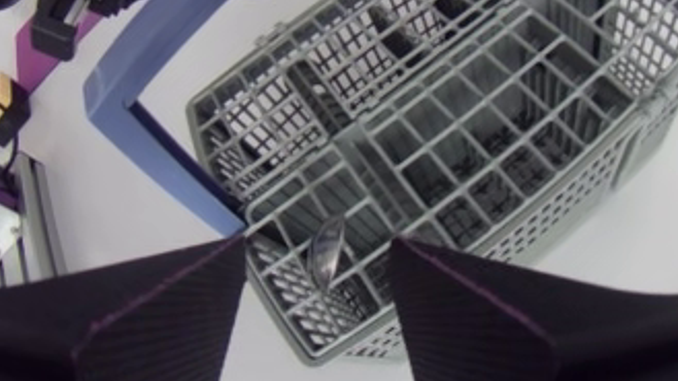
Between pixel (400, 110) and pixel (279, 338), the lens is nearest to pixel (400, 110).
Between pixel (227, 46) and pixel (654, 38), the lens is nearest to pixel (654, 38).
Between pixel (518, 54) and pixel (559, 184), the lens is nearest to pixel (559, 184).
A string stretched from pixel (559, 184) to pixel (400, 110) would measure 6.5 cm.
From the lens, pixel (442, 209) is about 15.4 cm away.
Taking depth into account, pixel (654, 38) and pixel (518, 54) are 6.0 cm apart.
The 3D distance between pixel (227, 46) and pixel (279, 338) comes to 27.3 cm.
